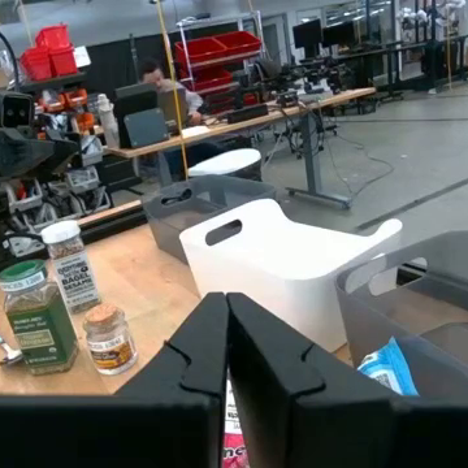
[INFO] the white lid at [64, 229] separation from fingertips: 38.6 centimetres
[INFO] the white bin at [260, 271] left-right relation to gripper: Right
